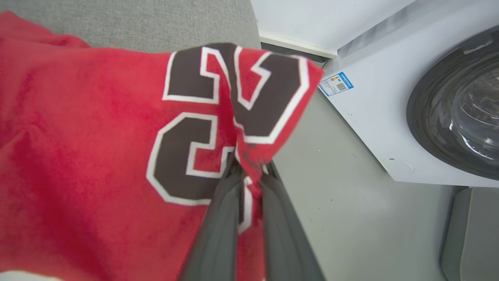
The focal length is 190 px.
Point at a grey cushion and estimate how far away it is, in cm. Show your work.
Pixel: (149, 25)
Endpoints: (42, 26), (256, 26)
Size in pixels = 256 - 42 = 214 px
Physical size ≈ 20.1 cm
Depth = focal length · physical size / size in pixels = 190 · 20.1 / 214 = 17.8 cm
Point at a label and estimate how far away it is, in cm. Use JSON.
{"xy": [337, 84], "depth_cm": 62.2}
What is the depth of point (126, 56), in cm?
12.5
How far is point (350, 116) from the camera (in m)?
0.669
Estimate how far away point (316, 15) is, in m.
0.485
